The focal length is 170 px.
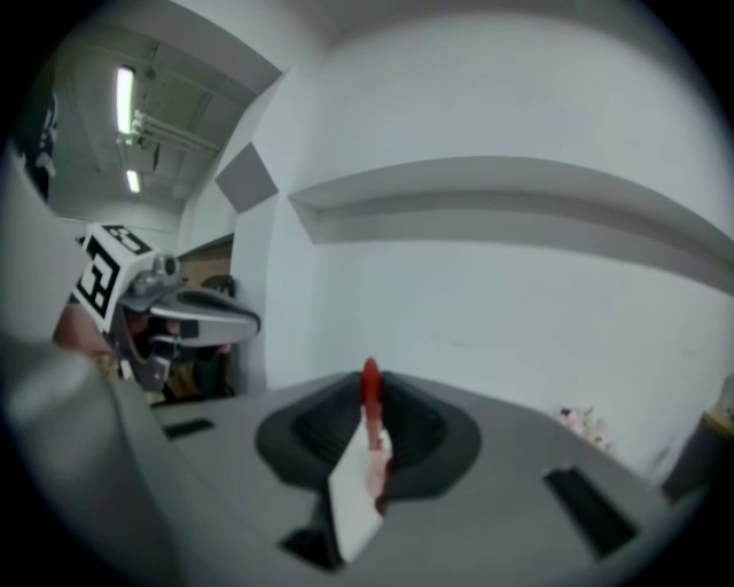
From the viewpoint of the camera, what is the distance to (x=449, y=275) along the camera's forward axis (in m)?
0.45

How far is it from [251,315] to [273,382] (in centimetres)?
56.3

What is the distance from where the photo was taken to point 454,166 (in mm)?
316

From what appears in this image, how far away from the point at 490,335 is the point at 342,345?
47.9cm

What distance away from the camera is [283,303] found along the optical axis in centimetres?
58.7

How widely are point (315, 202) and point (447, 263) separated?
0.51m

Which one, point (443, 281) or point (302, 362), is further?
point (302, 362)

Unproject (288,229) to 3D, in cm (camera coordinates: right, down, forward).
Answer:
(-29.2, -21.7, 57.3)

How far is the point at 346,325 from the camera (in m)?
0.60

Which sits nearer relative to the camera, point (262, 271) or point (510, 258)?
point (510, 258)

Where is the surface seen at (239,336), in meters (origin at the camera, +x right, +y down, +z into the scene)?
(-0.123, 0.044, 0.138)

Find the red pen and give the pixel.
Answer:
(371,396)

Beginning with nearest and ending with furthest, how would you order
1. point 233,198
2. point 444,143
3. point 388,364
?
point 444,143 → point 388,364 → point 233,198

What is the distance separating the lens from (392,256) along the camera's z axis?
52.3 cm

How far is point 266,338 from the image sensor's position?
0.53m

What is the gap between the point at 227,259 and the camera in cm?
122.8

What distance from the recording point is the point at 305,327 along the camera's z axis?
68.7cm

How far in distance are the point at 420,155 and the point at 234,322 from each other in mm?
443
